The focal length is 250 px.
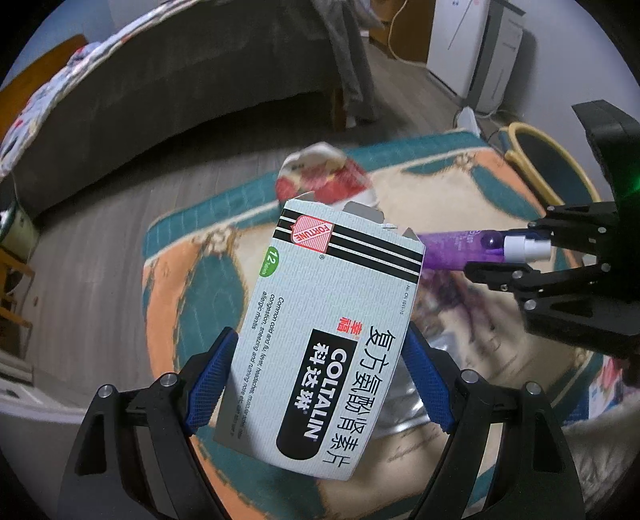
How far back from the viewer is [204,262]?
0.22 meters

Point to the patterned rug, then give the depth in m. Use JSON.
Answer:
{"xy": [192, 288], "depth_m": 0.214}

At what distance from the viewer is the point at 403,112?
2.380 feet

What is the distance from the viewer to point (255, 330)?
9.7 cm

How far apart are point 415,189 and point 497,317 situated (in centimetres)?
16.3

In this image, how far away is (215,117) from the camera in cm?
55.5

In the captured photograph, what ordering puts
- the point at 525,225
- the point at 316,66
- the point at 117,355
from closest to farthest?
the point at 525,225 < the point at 117,355 < the point at 316,66

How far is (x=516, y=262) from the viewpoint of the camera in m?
0.13

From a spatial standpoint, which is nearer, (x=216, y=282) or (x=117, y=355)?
(x=216, y=282)

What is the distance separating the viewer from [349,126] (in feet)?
2.20

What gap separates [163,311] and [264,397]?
0.571 ft

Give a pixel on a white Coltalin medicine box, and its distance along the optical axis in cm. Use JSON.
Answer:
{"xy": [328, 344], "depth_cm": 9.7}

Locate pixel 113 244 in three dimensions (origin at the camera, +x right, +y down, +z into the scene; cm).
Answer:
(-60.8, -5.9, 53.5)

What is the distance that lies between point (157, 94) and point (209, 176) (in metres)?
0.31

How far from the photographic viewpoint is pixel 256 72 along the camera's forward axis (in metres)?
0.46

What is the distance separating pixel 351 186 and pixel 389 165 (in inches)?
3.03

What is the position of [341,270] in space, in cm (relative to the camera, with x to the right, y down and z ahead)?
(0.9, 0.2, 10.5)

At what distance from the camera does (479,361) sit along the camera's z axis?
17.5 centimetres

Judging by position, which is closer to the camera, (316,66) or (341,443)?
(341,443)
